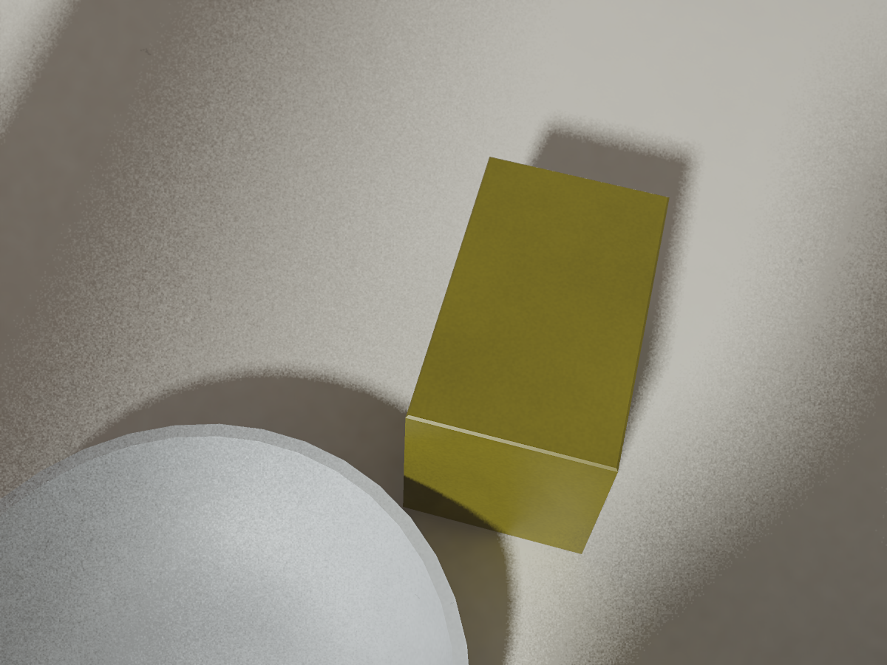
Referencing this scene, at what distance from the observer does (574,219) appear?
23.5 cm

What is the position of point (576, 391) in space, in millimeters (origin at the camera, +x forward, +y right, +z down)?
(210, 27, 12)

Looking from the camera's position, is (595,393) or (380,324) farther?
(380,324)

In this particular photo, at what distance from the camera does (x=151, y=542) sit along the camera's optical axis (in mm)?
229

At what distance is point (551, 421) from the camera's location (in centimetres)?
20.6

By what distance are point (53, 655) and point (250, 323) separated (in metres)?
0.094

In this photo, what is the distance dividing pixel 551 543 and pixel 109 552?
0.099 meters

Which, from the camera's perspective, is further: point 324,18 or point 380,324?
point 324,18

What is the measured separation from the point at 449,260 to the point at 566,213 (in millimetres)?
56

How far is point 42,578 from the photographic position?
220mm

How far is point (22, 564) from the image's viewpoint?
21.8 cm

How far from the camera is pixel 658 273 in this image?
0.935ft

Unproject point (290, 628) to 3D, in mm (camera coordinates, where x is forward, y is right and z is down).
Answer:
(224, -33, 64)

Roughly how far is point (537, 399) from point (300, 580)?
68 millimetres

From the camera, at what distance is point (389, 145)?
1.004 feet

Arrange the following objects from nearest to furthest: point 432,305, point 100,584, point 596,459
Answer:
1. point 596,459
2. point 100,584
3. point 432,305

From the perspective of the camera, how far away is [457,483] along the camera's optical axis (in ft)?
0.739
